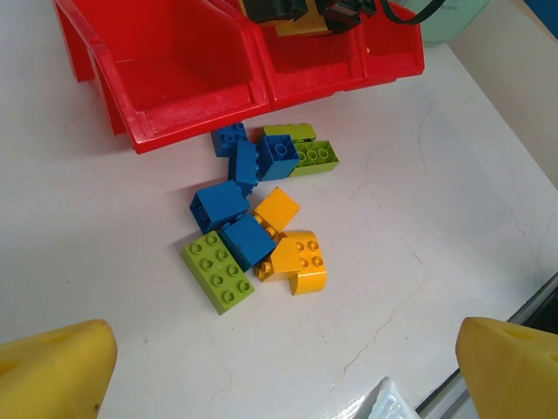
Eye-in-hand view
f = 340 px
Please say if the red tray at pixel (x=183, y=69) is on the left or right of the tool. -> Left.
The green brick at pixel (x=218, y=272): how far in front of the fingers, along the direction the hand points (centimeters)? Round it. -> Around 16cm.
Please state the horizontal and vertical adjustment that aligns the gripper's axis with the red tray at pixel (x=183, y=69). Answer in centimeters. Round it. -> Left 11cm / up 5cm.
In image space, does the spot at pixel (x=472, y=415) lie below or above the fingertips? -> Below.
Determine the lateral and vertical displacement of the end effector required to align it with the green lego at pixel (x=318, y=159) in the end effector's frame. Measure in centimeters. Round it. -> Right 4cm / down 4cm.
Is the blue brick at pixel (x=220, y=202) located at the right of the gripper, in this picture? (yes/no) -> No.
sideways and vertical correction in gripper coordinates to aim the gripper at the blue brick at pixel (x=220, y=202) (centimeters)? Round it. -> Left 5cm / down 5cm.
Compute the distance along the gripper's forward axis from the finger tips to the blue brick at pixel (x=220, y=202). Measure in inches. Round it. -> Around 8in.
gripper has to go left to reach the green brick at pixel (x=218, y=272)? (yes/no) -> Yes.
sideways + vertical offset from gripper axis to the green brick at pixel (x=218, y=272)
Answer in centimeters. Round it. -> Left 5cm / down 10cm.
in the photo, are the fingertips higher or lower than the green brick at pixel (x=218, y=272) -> Lower.
